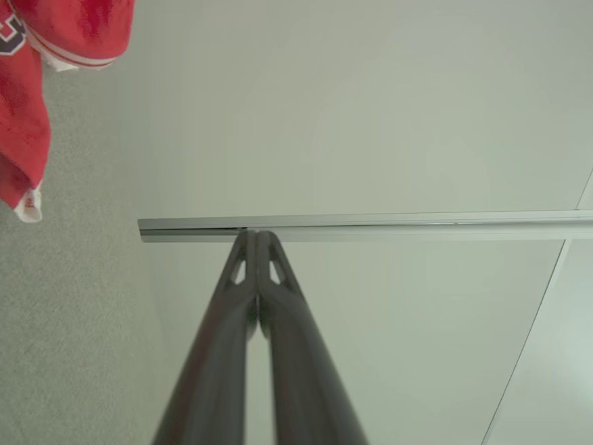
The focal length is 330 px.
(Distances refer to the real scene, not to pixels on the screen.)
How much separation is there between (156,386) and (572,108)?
2.687ft

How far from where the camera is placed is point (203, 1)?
21.63 inches

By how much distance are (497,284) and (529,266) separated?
7.3 cm

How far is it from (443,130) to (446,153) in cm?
4.8

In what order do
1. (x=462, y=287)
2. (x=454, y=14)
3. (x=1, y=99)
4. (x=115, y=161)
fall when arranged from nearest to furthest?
(x=1, y=99) < (x=115, y=161) < (x=454, y=14) < (x=462, y=287)

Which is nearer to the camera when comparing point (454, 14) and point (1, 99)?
point (1, 99)

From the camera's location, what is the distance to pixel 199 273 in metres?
0.788

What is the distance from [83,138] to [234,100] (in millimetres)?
399

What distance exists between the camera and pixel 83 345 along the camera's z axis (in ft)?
0.816

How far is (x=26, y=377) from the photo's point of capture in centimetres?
18.8

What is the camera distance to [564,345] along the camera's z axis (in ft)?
2.738

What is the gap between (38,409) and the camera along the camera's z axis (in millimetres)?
196

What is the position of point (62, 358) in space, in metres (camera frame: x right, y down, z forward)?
(-0.167, 0.098, 0.223)

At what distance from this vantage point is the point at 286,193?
71.8cm

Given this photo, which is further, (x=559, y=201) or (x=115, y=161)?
(x=559, y=201)

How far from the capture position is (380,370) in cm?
83.2

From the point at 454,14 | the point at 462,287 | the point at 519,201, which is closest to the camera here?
the point at 454,14

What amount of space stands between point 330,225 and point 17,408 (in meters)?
0.619

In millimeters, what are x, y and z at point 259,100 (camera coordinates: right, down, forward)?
(-70, -233, 629)

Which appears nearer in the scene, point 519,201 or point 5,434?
point 5,434

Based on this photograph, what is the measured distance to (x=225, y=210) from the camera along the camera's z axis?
72.3 cm

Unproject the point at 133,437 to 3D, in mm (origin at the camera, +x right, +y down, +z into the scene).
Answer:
(-171, 227, 334)

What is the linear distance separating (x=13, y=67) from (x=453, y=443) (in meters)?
1.225
